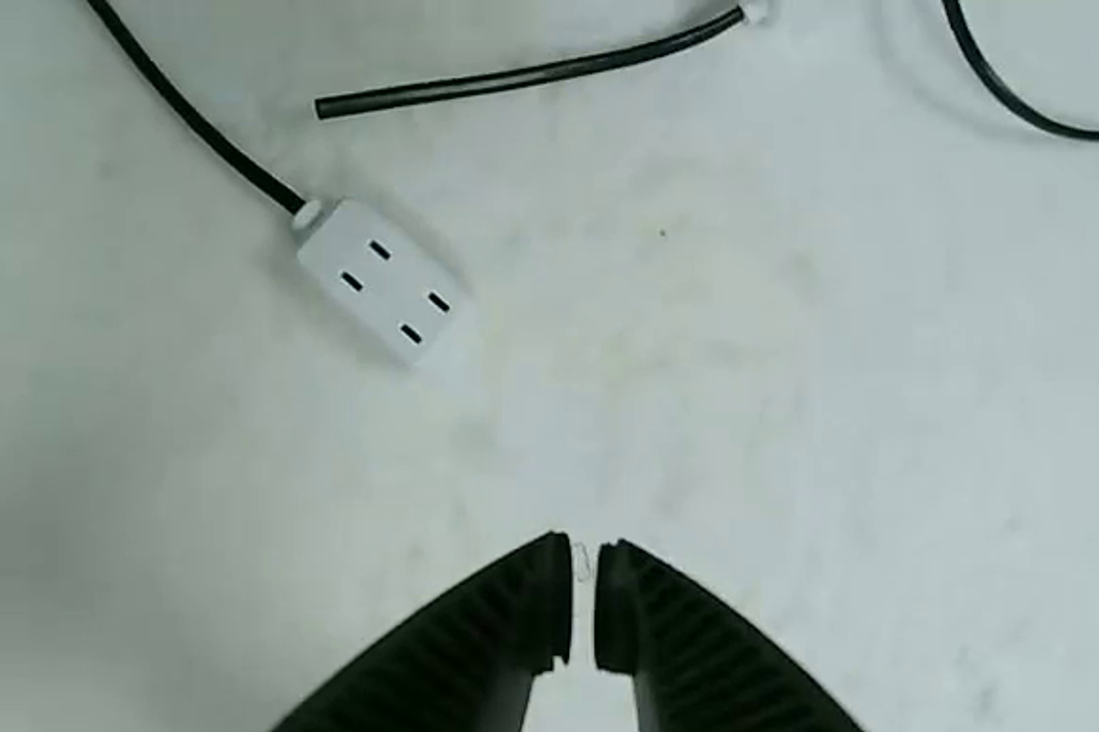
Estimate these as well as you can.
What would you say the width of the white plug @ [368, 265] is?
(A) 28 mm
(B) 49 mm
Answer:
A
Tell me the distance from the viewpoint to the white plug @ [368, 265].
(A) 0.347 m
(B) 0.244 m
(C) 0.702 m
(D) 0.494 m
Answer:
B
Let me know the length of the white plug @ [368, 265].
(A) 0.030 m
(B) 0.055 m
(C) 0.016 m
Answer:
B
